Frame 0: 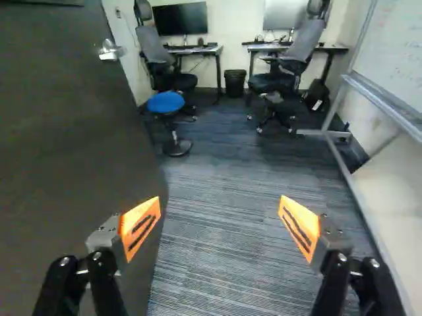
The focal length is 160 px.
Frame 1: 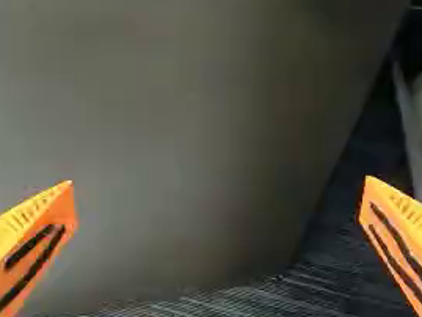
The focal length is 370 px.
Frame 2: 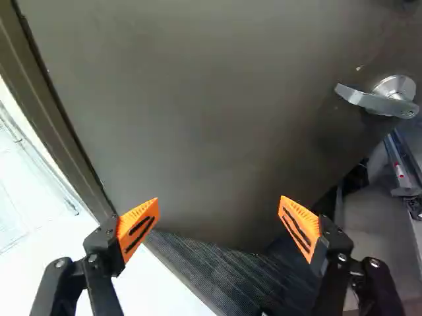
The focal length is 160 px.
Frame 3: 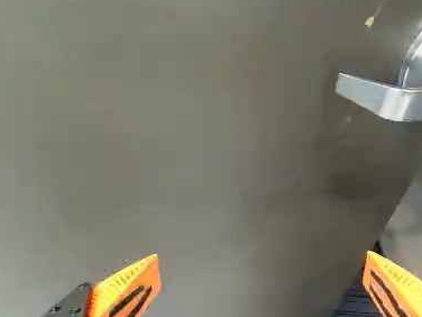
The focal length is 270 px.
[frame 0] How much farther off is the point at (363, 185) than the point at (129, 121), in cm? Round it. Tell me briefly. That's about 41 cm.
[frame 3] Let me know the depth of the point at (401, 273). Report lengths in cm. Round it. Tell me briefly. It's 12 cm away.
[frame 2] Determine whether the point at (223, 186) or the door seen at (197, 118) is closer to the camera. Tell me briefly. Looks like the door seen at (197, 118).
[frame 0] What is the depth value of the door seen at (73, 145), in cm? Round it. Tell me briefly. Depth: 43 cm.
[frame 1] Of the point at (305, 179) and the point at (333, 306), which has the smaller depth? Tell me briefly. That would be the point at (305, 179).
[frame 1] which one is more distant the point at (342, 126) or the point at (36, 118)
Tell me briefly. That would be the point at (342, 126).
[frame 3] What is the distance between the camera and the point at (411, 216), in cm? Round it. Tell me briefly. It's 102 cm away.
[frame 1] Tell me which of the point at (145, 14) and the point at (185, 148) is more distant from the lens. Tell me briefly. The point at (185, 148), it's more distant.
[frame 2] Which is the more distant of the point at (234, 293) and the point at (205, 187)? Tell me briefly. Probably the point at (234, 293).
